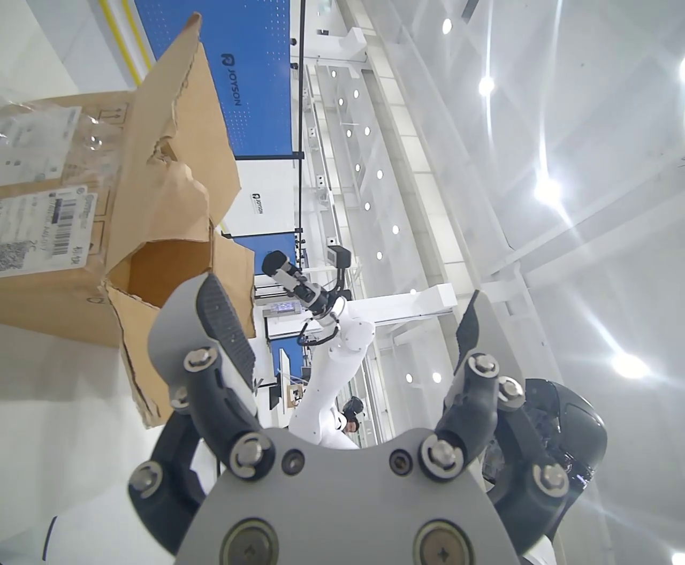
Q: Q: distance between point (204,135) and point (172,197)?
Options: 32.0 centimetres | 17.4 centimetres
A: 32.0 centimetres
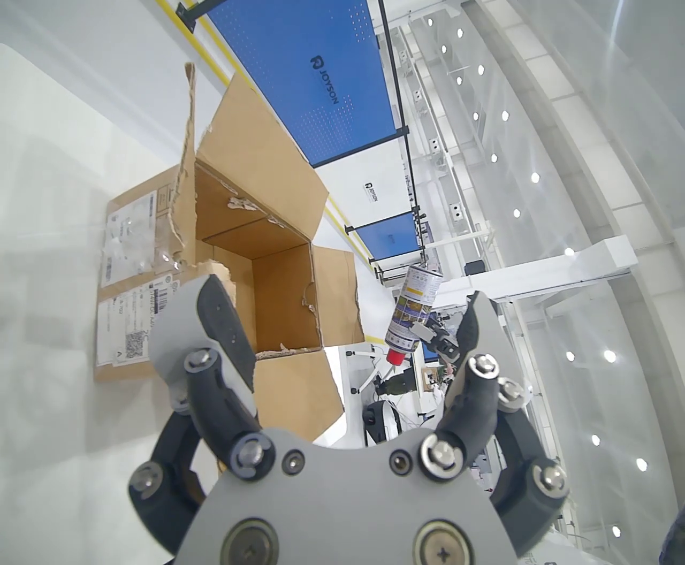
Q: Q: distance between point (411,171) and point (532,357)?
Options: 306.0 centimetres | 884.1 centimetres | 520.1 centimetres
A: 520.1 centimetres
